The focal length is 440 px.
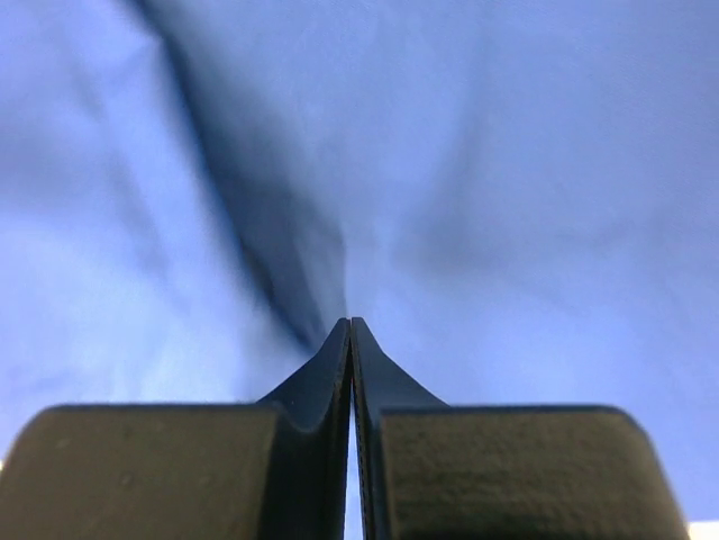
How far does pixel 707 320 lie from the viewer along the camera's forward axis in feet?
0.528

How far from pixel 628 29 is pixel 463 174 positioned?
6.0 centimetres

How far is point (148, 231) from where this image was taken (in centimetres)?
14.7

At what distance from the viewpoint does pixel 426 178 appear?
0.505 feet

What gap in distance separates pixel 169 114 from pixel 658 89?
150mm

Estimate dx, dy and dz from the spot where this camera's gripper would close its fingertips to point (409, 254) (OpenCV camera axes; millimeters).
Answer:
(23, -25, 21)

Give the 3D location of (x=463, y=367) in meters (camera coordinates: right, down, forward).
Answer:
(0.049, 0.044, 0.194)

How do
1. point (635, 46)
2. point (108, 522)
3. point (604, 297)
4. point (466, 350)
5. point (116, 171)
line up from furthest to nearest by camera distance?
1. point (466, 350)
2. point (604, 297)
3. point (116, 171)
4. point (635, 46)
5. point (108, 522)

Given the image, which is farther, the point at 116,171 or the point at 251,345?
the point at 251,345

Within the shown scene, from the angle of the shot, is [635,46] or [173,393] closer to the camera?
[635,46]

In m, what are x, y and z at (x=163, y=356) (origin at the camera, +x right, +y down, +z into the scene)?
(-0.077, 0.035, 0.175)

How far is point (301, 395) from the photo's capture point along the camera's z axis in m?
0.083

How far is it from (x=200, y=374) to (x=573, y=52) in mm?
173

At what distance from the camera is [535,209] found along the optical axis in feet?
0.499

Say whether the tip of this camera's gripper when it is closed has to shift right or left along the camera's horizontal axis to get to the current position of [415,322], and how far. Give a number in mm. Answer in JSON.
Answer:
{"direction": "right", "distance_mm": 27}

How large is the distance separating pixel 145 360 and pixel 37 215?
67mm

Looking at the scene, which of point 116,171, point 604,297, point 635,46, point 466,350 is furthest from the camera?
point 466,350

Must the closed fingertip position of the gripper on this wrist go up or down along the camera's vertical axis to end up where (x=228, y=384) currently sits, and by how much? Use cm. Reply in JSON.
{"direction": "down", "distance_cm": 2.7}

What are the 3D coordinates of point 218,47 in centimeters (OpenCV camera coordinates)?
(-4.5, -7.3, 14.4)

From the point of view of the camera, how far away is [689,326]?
6.46 inches

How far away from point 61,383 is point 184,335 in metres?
0.069

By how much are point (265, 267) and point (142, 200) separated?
2.26 inches

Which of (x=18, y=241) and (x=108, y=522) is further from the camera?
(x=18, y=241)

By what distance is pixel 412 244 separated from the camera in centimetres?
16.8

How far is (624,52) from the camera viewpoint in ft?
0.407

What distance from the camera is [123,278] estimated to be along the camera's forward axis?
0.523ft

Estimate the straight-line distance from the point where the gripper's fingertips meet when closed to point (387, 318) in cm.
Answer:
4.2
